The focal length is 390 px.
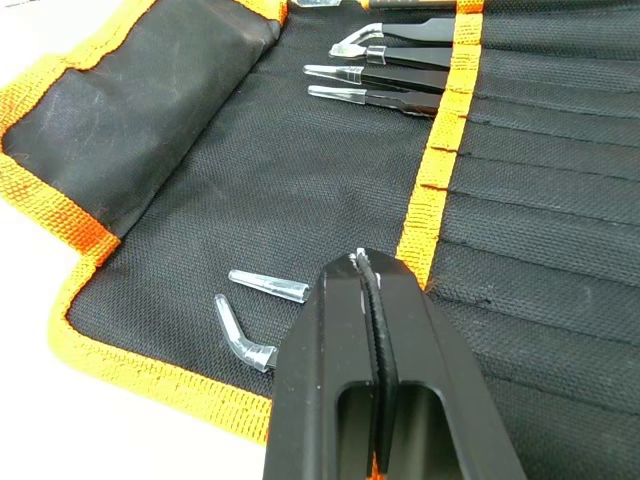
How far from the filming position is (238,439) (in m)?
0.085

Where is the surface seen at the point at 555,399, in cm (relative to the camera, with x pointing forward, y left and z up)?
(7.9, -4.8, -3.4)

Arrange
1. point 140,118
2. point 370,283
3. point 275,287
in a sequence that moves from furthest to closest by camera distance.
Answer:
point 140,118
point 275,287
point 370,283

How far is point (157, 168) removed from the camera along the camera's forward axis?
127mm

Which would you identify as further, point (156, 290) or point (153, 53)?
point (153, 53)

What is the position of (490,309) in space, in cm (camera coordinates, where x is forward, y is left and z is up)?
(9.1, -4.0, -1.7)

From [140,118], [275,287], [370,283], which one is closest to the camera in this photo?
[370,283]

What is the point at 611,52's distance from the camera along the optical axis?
0.129m

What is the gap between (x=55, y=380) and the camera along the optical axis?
9.7 cm

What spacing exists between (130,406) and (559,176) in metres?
0.125

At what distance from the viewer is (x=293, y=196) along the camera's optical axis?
120mm

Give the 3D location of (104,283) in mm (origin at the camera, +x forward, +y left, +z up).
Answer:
(110, 61, -13)

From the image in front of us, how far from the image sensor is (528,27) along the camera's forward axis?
137 mm

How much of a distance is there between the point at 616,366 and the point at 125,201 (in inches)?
5.25

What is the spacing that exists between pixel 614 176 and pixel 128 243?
14.0 cm

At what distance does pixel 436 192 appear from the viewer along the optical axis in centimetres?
11.1

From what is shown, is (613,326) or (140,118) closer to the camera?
(613,326)

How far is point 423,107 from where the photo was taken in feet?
0.430

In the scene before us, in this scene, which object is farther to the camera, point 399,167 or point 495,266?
point 399,167

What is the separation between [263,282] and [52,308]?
0.059m

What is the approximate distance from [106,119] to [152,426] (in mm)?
91

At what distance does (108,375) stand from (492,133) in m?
0.127

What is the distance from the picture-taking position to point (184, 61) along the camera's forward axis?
0.141 m
